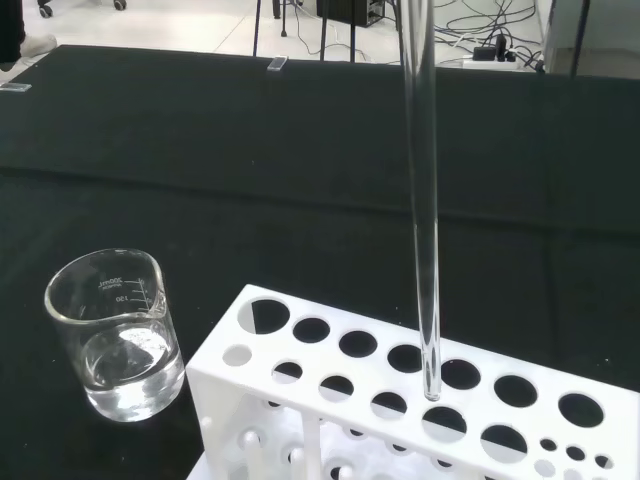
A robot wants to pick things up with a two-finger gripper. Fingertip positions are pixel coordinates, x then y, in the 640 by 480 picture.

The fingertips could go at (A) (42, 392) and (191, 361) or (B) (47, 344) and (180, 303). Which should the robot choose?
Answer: B

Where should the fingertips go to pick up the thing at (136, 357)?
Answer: [[40, 343], [183, 292]]

